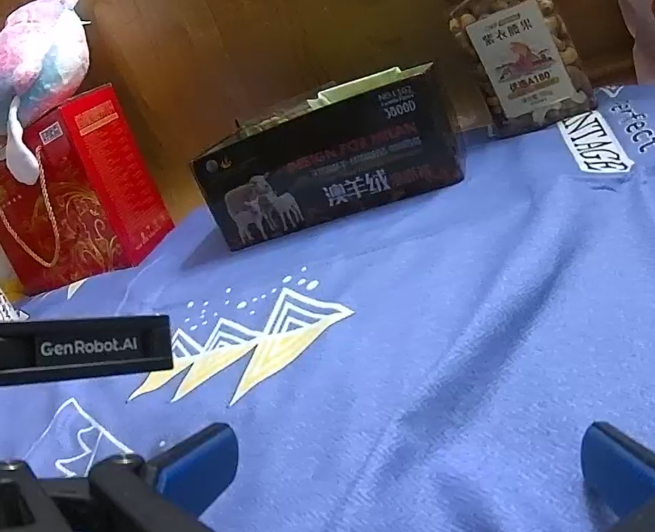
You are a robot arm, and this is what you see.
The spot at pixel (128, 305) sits forty-three centimetres from the camera.
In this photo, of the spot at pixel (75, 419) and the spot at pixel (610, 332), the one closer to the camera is the spot at pixel (610, 332).
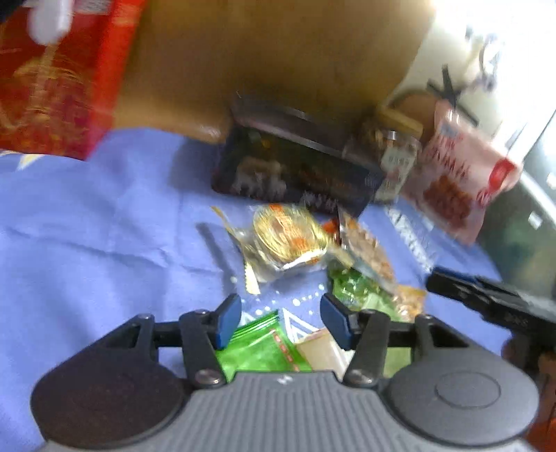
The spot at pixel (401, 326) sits nine centimetres from the camera.
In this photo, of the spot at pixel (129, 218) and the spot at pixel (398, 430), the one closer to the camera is the spot at pixel (398, 430).
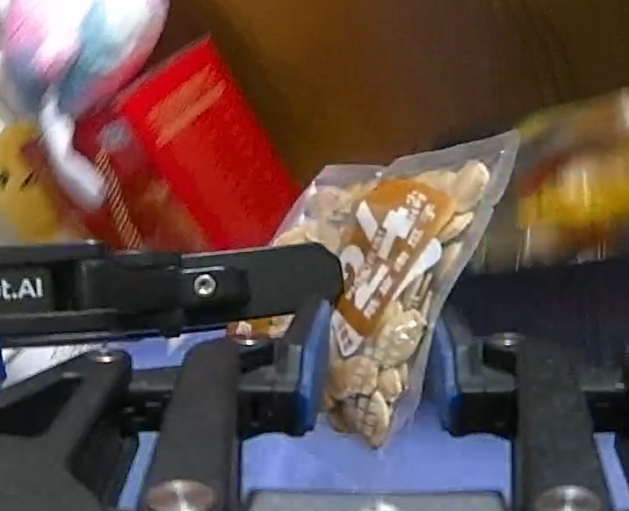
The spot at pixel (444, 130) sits forty-five centimetres from the camera.
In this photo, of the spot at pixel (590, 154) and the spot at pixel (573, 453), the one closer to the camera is the spot at pixel (573, 453).
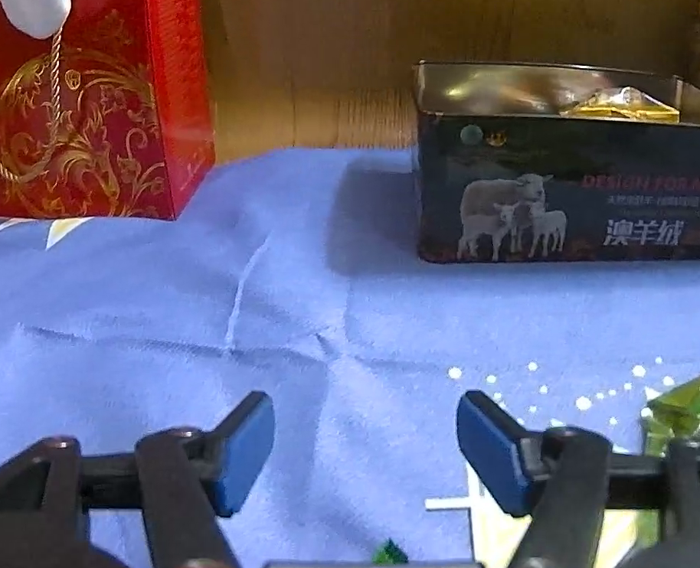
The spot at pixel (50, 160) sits thirty-four centimetres from the camera.
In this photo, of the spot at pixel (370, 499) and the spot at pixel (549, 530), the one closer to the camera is the spot at pixel (549, 530).
